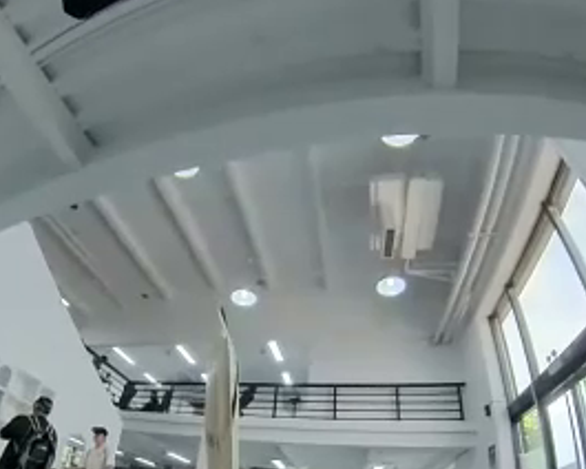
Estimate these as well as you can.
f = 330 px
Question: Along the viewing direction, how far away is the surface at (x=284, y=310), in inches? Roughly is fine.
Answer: 277

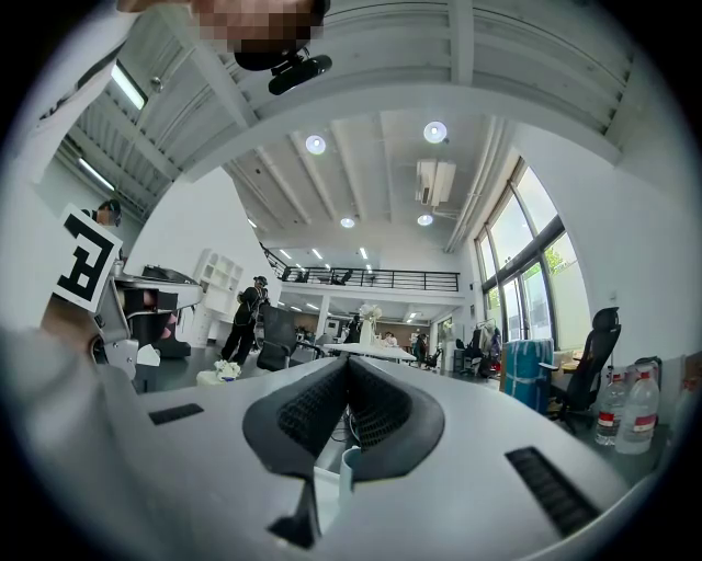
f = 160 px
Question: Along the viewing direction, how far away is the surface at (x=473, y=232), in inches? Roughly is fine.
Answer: 177

